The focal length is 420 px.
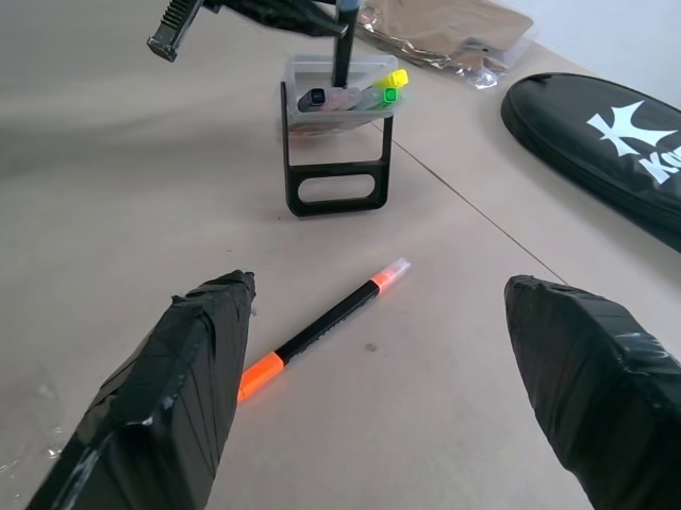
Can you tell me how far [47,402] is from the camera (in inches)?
8.08

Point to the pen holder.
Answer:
(335, 137)

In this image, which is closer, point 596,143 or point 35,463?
point 35,463

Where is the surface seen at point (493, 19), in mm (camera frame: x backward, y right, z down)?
(-526, 202, -302)

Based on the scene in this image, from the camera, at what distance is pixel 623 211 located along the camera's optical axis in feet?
1.191

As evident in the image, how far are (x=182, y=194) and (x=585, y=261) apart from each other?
31.0 cm

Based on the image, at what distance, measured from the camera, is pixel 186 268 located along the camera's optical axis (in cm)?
26.9

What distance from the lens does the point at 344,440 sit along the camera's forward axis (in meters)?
0.208

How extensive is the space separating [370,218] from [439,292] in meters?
0.080

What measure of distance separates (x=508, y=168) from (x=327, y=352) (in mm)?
262

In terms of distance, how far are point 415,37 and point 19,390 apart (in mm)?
491

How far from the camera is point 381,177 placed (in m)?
0.320

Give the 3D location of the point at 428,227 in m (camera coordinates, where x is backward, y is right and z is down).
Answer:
(-0.323, 0.072, -0.022)

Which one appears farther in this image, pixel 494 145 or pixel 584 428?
pixel 494 145

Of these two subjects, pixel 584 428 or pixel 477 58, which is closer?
pixel 584 428

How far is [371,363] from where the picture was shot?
239 mm

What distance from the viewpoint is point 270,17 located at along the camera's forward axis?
25.4 cm

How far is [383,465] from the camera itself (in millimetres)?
202
